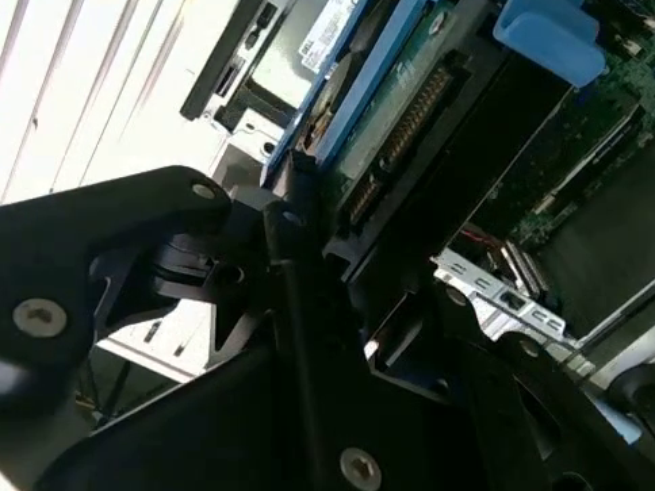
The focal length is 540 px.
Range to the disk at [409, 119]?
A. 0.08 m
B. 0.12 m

B. 0.12 m

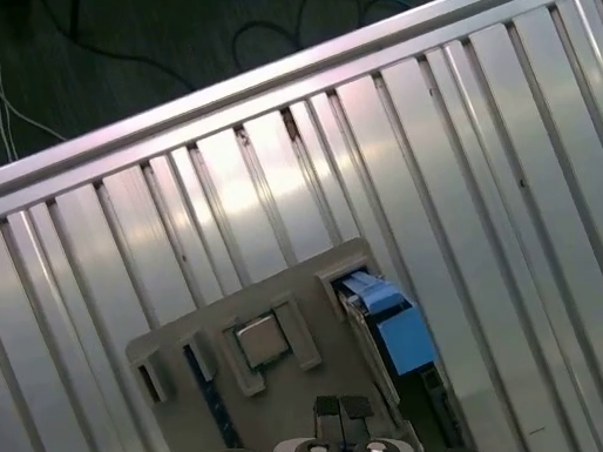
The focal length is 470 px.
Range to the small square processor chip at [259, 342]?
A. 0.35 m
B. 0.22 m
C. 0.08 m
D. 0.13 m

A. 0.35 m

